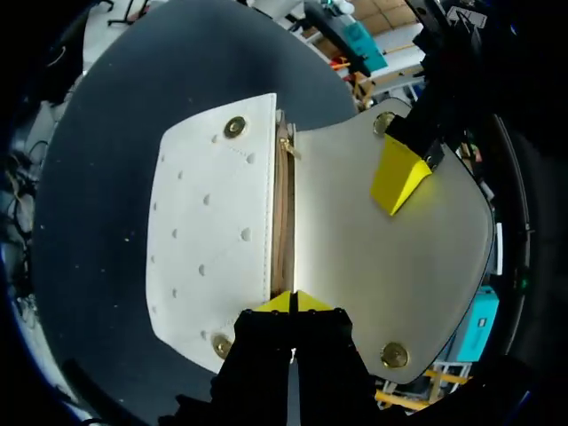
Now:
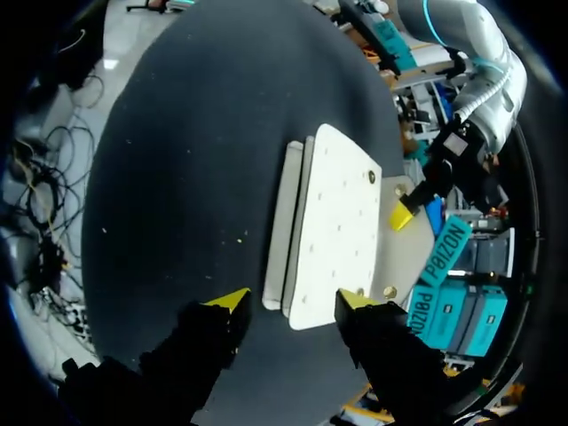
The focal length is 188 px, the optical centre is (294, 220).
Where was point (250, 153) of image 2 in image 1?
[140, 160]
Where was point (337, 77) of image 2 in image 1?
[265, 75]
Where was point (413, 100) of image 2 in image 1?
hidden
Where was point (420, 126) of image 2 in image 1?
hidden
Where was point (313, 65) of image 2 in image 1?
[232, 66]
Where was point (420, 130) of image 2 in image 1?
hidden
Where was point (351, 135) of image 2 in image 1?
hidden
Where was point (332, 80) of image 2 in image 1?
[255, 78]
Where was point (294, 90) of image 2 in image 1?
[198, 95]
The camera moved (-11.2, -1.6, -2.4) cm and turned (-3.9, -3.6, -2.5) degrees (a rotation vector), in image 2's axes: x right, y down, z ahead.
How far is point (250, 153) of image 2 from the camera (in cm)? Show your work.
Same point in image 1: (140, 160)
Lens distortion: too large to triangulate
Depth ≈ 17.5 cm
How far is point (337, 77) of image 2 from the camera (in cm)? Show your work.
Same point in image 1: (265, 75)
Lens distortion: too large to triangulate
Depth ≈ 28.7 cm
